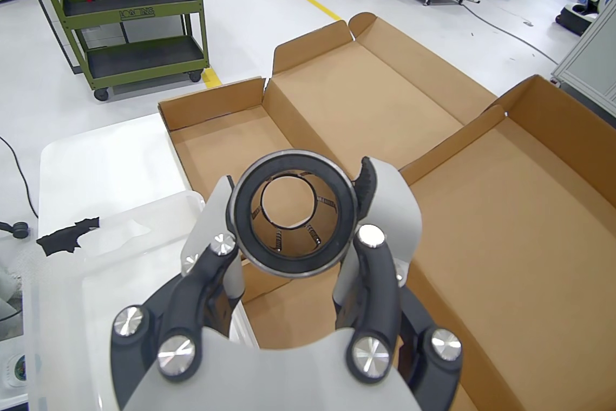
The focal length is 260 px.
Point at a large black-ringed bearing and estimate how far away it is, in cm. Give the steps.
Pixel: (275, 164)
Edges: (277, 275), (307, 151)
Size in the image = √((307 − 277)² + (275 − 151)²) = 128 px
True size ≈ 5.1 cm
Distance = focal length × true size / size in the image = 260 × 5.1 / 128 = 10.4 cm
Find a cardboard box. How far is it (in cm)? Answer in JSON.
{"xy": [525, 261], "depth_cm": 25.6}
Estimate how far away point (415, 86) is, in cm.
45.0
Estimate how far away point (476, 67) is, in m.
1.94
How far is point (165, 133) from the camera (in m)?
0.50
